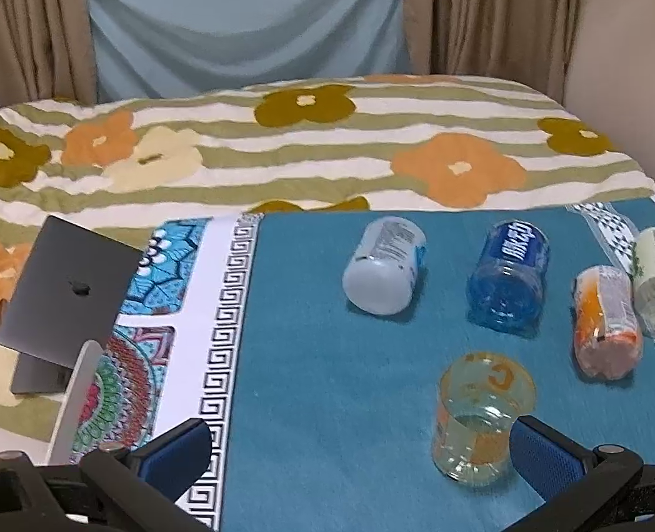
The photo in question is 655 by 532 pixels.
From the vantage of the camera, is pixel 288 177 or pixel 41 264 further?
pixel 288 177

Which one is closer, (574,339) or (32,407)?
(574,339)

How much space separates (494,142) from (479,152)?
7.5 cm

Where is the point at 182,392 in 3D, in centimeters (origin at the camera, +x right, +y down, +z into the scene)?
(-12.0, 10.1, 36.0)

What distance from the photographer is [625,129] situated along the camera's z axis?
1.120 metres

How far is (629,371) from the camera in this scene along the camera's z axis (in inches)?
12.34

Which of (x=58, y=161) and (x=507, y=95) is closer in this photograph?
(x=58, y=161)

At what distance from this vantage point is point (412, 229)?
1.346ft

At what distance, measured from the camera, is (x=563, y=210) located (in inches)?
20.59

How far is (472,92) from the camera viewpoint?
3.953ft

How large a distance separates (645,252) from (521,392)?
251mm

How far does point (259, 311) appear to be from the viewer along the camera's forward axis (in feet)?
1.384

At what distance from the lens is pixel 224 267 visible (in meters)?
0.469

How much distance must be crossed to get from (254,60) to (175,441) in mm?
1636

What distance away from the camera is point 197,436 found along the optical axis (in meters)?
0.129

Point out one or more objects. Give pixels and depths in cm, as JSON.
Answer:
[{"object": "white cup", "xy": [385, 273], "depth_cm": 37.4}, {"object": "orange-labelled cup", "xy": [606, 322], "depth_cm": 31.3}, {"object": "flowered bedspread", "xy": [245, 157], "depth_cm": 100.8}, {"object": "blue cup", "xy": [510, 276], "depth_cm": 34.9}, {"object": "teal cloth", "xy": [320, 382], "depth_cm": 35.9}, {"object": "grey laptop", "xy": [69, 289], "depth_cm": 64.6}]

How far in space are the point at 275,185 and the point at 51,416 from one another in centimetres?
59.4

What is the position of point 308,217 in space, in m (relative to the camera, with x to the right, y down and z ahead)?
(-0.022, -0.055, 0.527)
